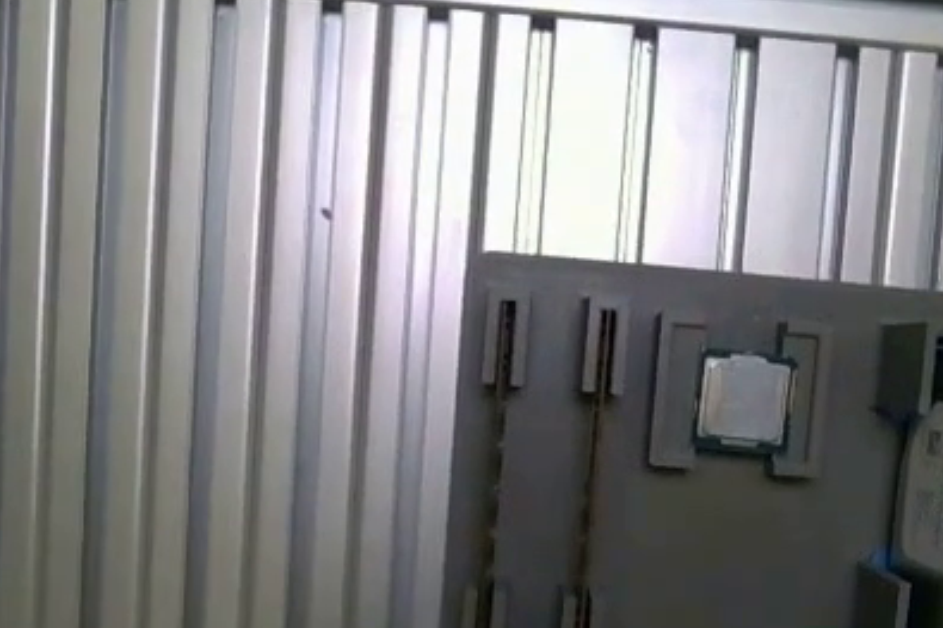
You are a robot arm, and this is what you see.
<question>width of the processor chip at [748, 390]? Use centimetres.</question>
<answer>about 3.4 cm</answer>
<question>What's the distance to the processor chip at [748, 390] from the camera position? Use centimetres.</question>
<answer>about 34.8 cm</answer>
